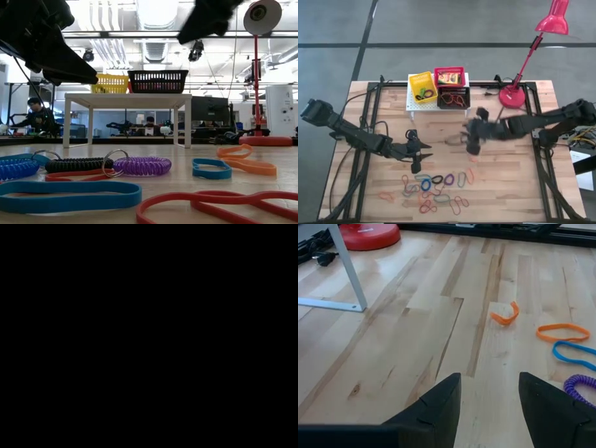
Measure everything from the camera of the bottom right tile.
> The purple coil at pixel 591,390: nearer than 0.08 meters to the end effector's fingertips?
no
